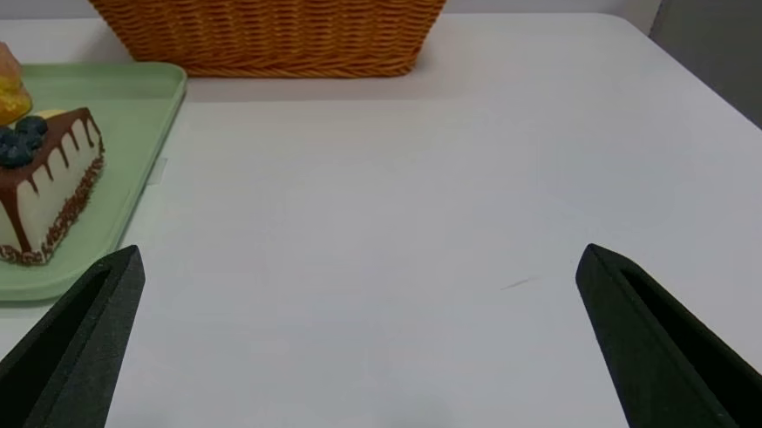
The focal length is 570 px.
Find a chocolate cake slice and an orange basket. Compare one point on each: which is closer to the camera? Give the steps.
Chocolate cake slice: at (9, 200), depth ≈ 25.1 cm
Orange basket: at (237, 23), depth ≈ 41.1 cm
Comparison: 25.1 < 41.1
Answer: chocolate cake slice
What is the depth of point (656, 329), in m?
0.090
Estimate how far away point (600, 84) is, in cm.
42.7
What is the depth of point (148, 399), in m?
0.220
